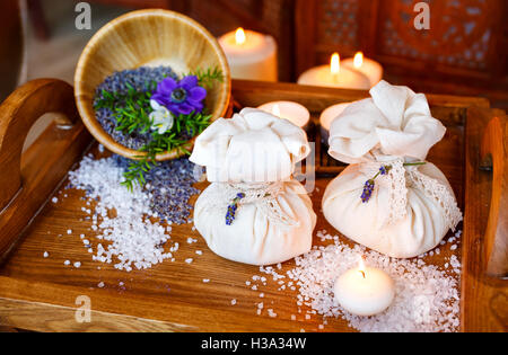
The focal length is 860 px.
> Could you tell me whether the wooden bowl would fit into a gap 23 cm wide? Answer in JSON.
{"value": true}
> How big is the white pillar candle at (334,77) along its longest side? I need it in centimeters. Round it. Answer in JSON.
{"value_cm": 6}
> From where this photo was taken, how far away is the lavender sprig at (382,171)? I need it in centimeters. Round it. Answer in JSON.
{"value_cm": 56}
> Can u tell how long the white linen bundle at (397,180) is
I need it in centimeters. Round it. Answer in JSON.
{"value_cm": 11}
